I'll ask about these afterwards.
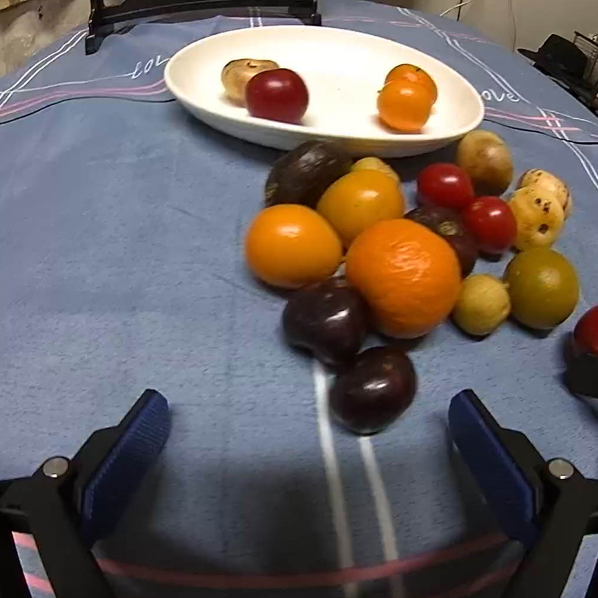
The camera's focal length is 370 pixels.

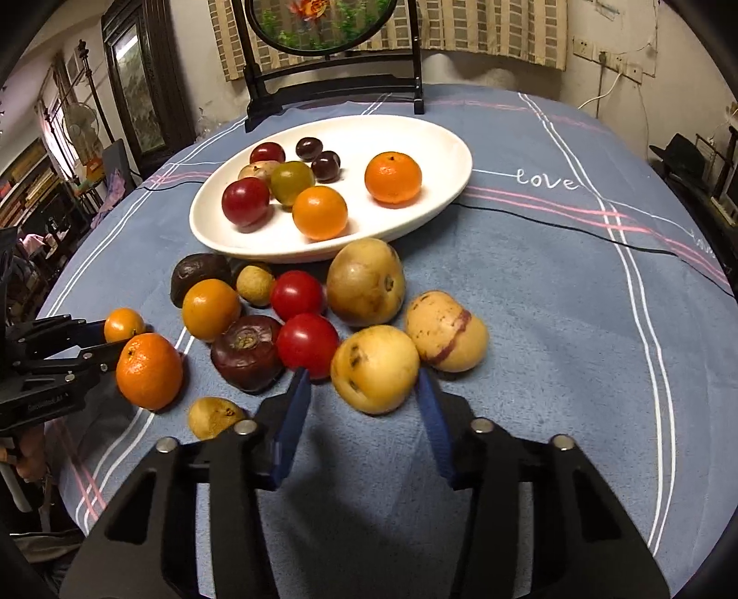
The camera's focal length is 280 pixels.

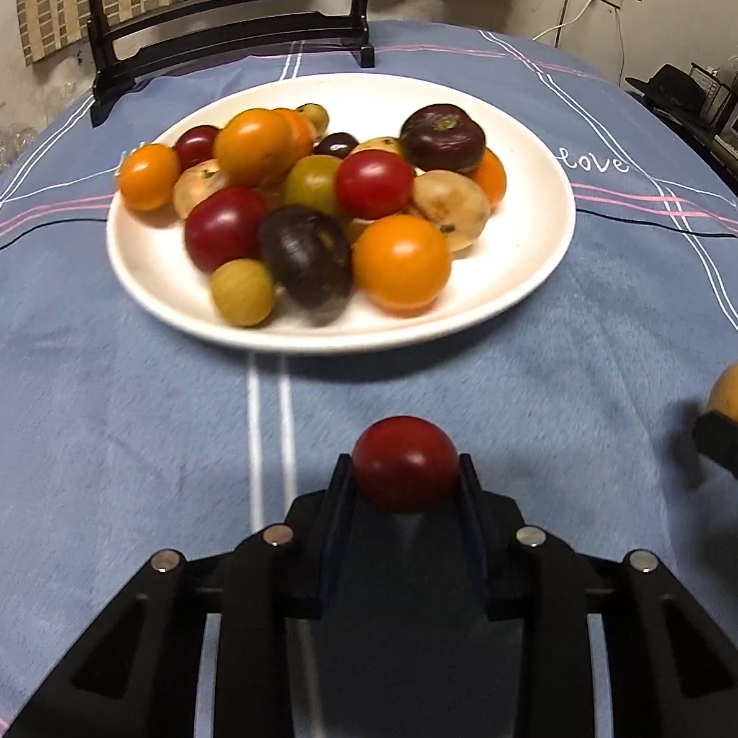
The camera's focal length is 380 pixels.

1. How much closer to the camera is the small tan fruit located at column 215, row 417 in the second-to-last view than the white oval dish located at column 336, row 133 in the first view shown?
68 mm
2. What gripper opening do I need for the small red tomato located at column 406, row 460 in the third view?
~32 mm
